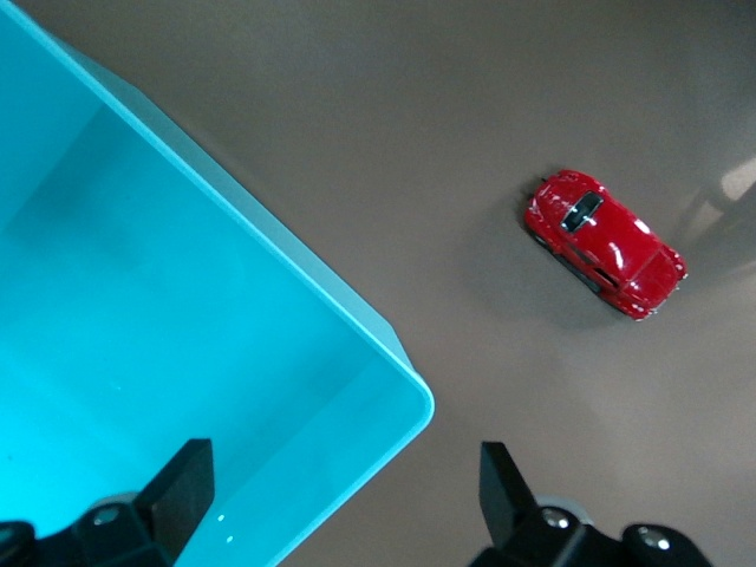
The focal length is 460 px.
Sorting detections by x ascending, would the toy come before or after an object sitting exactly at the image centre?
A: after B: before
A

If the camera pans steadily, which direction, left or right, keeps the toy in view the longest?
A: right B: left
A

